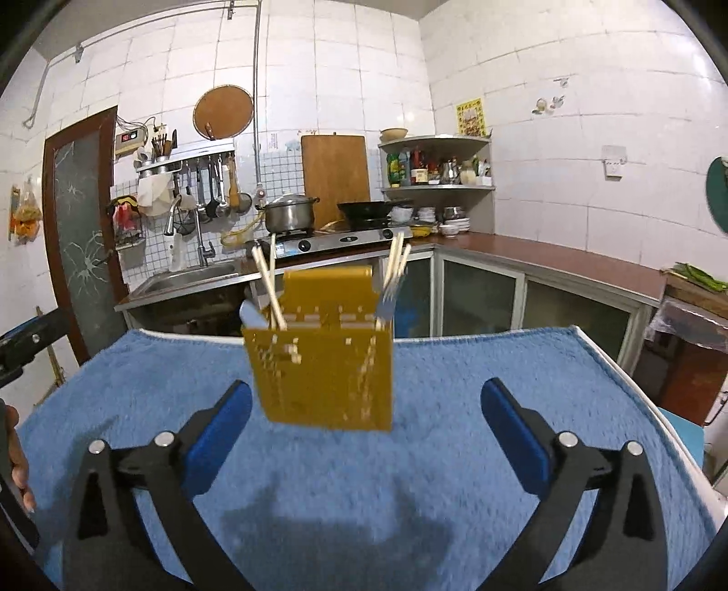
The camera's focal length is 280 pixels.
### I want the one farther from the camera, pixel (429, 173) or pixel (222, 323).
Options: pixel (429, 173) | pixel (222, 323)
pixel (429, 173)

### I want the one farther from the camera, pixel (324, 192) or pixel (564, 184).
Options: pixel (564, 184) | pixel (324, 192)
pixel (324, 192)

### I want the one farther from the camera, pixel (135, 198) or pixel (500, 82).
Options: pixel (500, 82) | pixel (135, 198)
pixel (500, 82)

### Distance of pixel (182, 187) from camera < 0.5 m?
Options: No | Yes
No

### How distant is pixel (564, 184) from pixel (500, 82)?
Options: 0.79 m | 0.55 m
0.79 m

